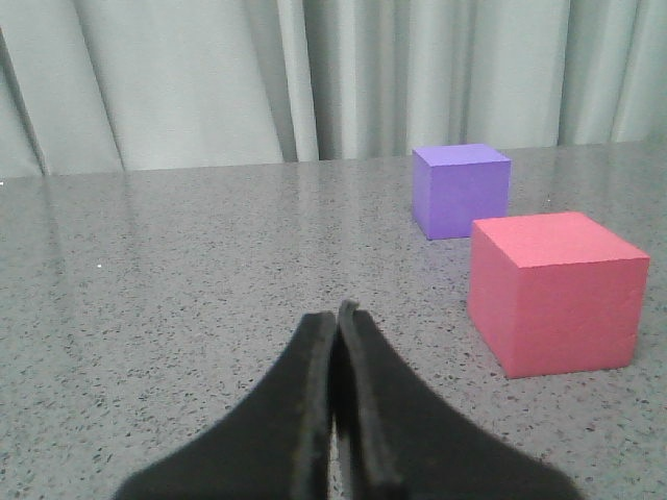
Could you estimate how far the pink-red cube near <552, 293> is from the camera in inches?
Approximately 9 inches
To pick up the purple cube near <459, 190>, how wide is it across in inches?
Approximately 3 inches
